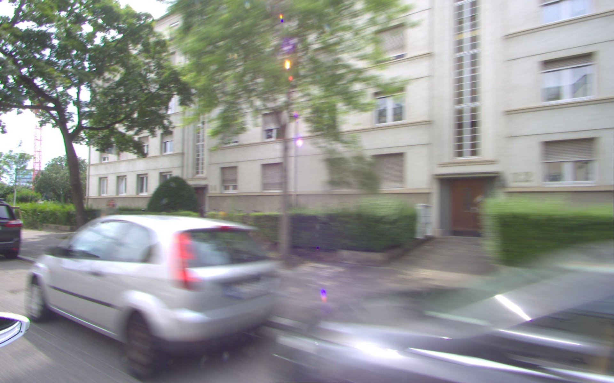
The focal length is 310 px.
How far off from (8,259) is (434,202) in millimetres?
15306

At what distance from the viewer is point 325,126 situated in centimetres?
865

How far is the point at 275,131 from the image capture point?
62.9 feet

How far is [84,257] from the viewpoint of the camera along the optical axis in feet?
11.7

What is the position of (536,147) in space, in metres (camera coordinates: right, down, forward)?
(8.83, -1.86, 12.12)

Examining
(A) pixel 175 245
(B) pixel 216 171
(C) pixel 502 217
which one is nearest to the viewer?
(A) pixel 175 245

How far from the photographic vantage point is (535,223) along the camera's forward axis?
6192mm

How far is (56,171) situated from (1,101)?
46.6m

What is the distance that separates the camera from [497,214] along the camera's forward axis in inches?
257

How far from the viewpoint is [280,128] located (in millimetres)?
8738

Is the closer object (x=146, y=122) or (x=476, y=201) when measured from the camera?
(x=476, y=201)

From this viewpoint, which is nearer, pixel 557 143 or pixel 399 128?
pixel 557 143

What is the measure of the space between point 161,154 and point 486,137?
22345 mm

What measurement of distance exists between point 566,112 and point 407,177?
6.16 m

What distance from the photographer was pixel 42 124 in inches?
661

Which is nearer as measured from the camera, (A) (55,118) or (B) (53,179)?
(A) (55,118)

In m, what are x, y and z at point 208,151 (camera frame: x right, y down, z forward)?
(-6.96, -3.09, 22.11)

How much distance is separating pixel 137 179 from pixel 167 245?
88.5 ft

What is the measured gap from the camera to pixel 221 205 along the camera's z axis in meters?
21.1

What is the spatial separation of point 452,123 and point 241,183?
41.2 feet

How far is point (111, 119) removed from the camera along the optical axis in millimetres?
16290

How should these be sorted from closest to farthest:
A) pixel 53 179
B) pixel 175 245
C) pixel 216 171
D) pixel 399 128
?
pixel 175 245 < pixel 399 128 < pixel 216 171 < pixel 53 179

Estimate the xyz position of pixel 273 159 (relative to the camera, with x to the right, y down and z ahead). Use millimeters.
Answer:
(-2045, -2174, 18871)
